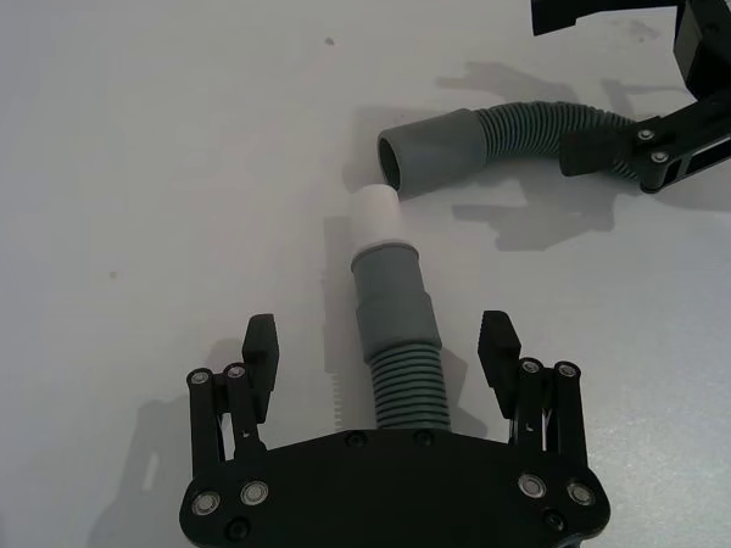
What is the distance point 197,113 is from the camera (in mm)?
187

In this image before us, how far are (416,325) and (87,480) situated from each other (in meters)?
0.10

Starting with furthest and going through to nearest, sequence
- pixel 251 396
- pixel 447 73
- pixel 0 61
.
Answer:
pixel 447 73, pixel 0 61, pixel 251 396

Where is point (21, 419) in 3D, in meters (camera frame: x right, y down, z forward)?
(-0.089, 0.038, 0.122)

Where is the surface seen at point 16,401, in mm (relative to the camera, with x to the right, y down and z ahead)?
(-92, 33, 124)

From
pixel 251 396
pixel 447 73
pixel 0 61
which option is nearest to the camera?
pixel 251 396

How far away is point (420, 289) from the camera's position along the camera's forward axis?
0.483 feet

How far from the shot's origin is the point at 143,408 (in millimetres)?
130

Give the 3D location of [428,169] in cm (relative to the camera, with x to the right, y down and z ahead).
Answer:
(2.3, -3.8, 17.7)

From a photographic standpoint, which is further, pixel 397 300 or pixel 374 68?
pixel 374 68

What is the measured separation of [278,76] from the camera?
20.9 cm

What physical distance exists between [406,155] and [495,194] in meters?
0.05

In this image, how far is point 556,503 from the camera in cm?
8.9

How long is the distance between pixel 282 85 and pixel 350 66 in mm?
37

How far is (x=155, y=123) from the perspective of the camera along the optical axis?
18.0 cm

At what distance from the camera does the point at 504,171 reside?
21.3 cm

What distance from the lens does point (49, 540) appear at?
112 mm

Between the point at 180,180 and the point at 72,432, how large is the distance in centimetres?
8.9

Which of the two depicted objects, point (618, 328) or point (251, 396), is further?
point (618, 328)

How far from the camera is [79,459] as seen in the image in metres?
0.12

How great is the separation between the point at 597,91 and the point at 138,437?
27.6 centimetres

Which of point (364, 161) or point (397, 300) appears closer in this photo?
point (397, 300)

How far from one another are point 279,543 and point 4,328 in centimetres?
10.5
